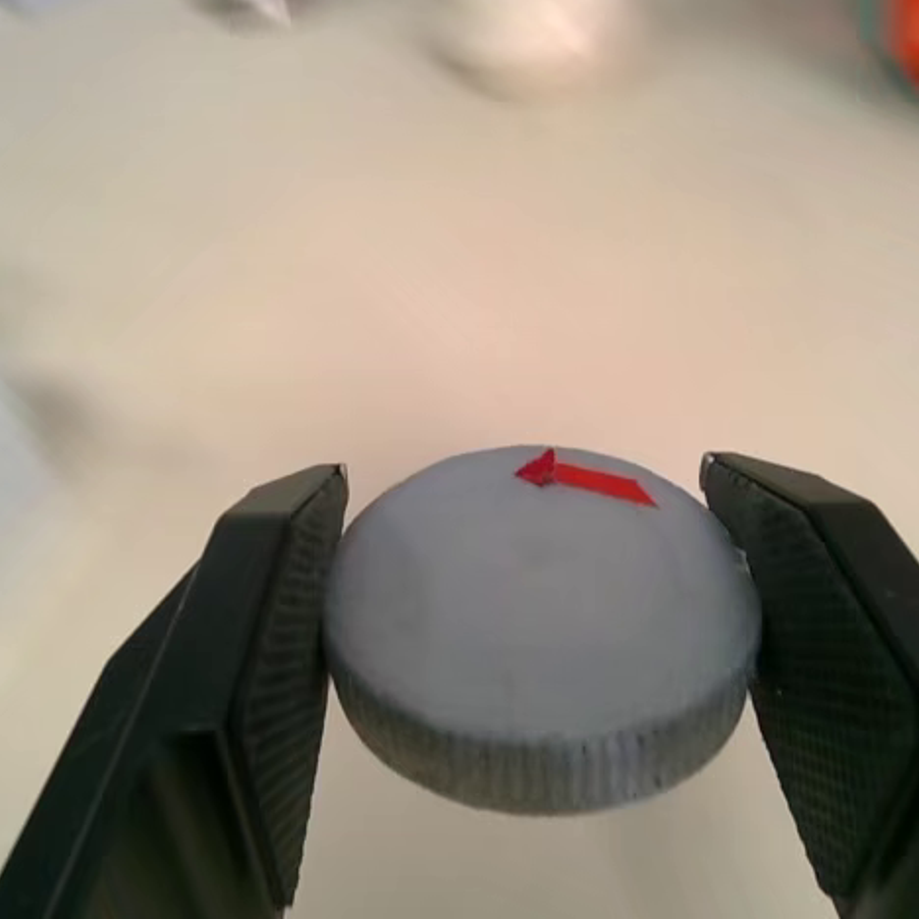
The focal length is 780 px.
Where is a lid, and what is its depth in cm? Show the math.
Pixel: (537, 625)
Endpoints: (324, 630), (760, 630)
Apparent span = 760 - 324 = 436 px
Real span ≈ 4.4 cm
Depth = focal length · real span / apparent span = 780 · 4.4 / 436 = 7.9 cm
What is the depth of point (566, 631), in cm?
7.4
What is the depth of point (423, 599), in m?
0.079
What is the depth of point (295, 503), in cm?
8.1
